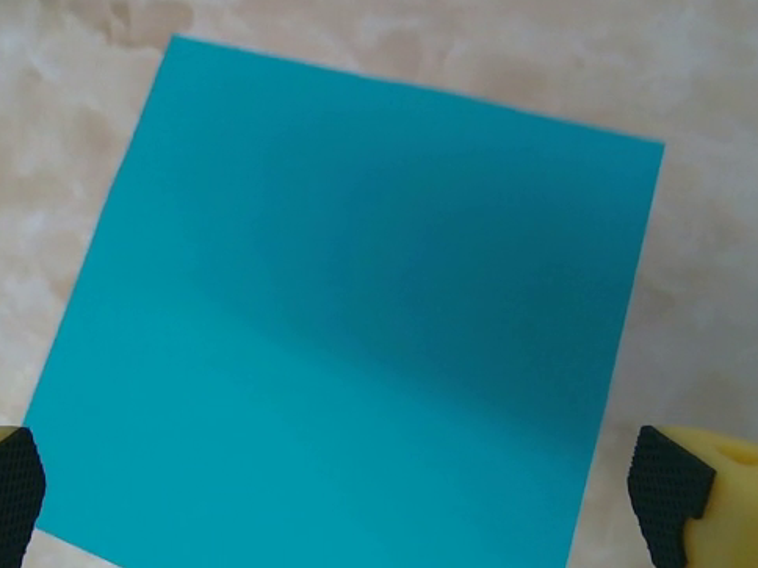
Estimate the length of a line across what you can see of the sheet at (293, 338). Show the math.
Physical span: about 19.5 cm
Endpoints: (76, 289), (604, 410)
Span in pixels = sqrt((604 - 76)^2 + (410 - 289)^2) = 542 px
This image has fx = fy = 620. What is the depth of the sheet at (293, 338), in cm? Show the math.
Distance from the camera = focal length * physical span / span in pixels = 620 * 19.5 / 542 = 22.3 cm
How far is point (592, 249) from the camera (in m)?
0.21
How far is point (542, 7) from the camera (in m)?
0.23
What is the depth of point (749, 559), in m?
0.07
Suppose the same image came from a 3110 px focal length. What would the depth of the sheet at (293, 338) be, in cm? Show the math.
Distance from the camera = focal length * physical span / span in pixels = 3110 * 19.5 / 542 = 111.9 cm
